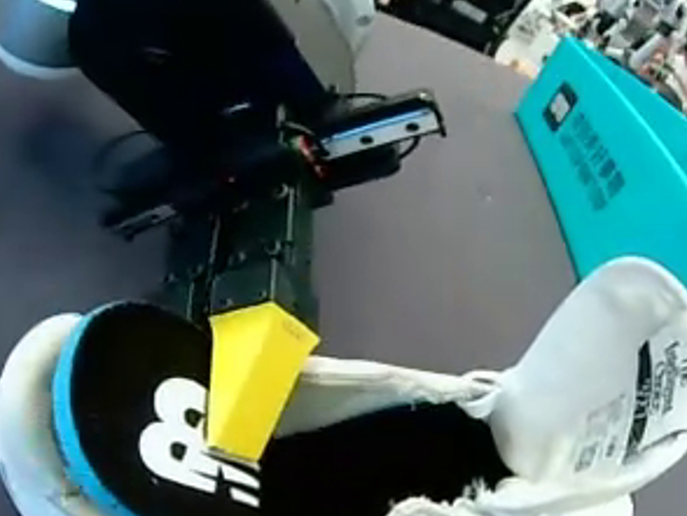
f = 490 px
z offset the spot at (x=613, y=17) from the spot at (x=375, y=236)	3664 millimeters.
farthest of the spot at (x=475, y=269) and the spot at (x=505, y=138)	The spot at (x=505, y=138).
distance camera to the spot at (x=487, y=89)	669 millimeters.
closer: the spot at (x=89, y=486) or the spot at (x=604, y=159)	The spot at (x=89, y=486).
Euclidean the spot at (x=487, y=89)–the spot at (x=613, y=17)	4751 millimeters.
